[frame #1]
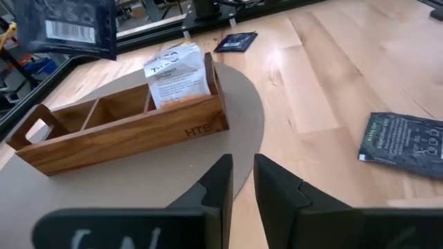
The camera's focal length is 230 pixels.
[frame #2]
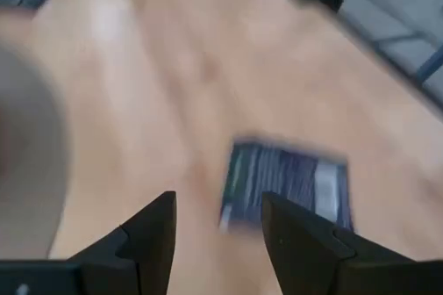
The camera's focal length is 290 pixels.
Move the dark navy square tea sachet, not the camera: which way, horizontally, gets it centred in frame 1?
right
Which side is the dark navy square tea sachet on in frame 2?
right
